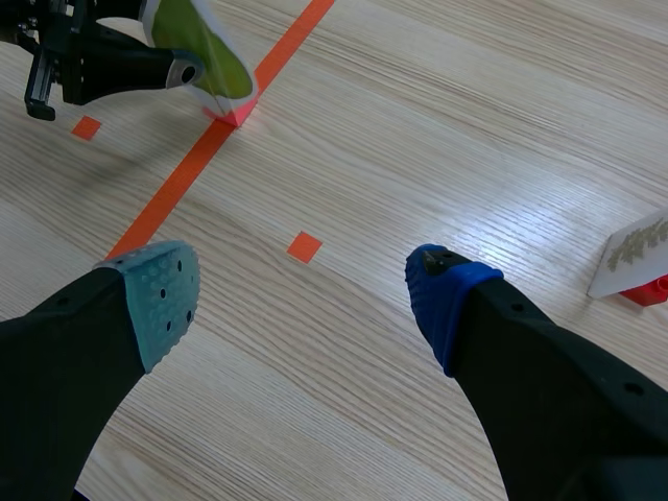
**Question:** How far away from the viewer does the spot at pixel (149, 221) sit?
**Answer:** 31.8 cm

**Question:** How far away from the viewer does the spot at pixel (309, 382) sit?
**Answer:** 27.8 cm

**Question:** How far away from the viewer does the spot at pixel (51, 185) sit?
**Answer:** 32.9 cm

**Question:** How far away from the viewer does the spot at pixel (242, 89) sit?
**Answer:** 31.5 cm

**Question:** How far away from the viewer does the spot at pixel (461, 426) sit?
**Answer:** 26.7 cm

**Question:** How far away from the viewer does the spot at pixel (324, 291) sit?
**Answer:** 29.8 cm

